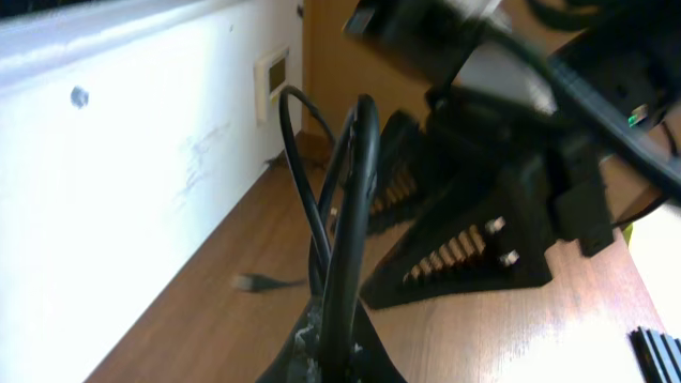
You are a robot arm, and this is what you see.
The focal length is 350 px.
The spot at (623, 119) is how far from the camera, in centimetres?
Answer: 14.6 cm
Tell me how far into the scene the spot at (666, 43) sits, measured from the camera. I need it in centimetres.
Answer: 14.1 cm
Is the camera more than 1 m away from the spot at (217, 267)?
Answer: no
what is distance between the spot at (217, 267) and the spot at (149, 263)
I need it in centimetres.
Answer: 11.7 cm
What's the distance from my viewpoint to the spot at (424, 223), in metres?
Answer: 0.135 m
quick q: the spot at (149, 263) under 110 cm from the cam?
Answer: yes
